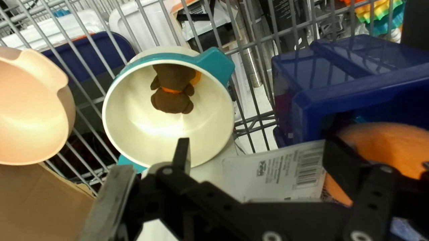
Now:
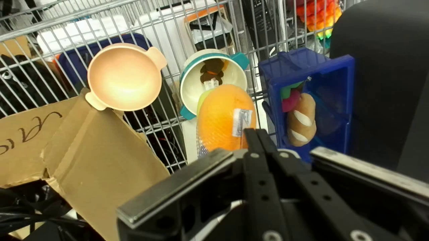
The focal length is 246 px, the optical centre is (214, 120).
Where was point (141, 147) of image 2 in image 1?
[79, 206]
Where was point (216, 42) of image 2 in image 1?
[217, 35]
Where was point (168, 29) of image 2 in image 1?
[151, 23]
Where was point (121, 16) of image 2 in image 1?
[92, 11]
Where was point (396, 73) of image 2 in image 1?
out of view
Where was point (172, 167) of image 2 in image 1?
hidden
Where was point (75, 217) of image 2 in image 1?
out of view
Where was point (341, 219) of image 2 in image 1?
on the gripper
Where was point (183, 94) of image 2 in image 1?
[116, 133]
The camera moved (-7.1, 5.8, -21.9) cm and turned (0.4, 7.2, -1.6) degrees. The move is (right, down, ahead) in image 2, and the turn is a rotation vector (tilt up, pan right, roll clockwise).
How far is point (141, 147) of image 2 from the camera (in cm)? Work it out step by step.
Match in image 1: (79, 206)
Lens distortion: small
Corrected for the turn = (79, 206) rotated by (-0.4, -7.2, 1.6) degrees = (32, 211)
Disparity in x = 32 - 141 = -109 px
Pixels from centre = 32 - 214 = -182 px
Depth = (focal length × move right - pixels from centre × move ahead) / disparity = (246 × (-7.1) - (-182) × (-21.9)) / (-109) = (-1746.6 - 3985.8) / (-109) = -5732.4 / (-109) = 52.6 cm
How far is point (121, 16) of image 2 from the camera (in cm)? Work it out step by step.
Match in image 1: (92, 11)
Lens distortion: small
Corrected for the turn = (92, 11) rotated by (-0.4, -7.2, 1.6) degrees = (55, 1)
Disparity in x = 55 - 121 = -66 px
Pixels from centre = 55 - 214 = -159 px
Depth = (focal length × move right - pixels from centre × move ahead) / disparity = (246 × (-7.1) - (-159) × (-21.9)) / (-66) = (-1746.6 - 3482.1) / (-66) = -5228.7 / (-66) = 79.2 cm
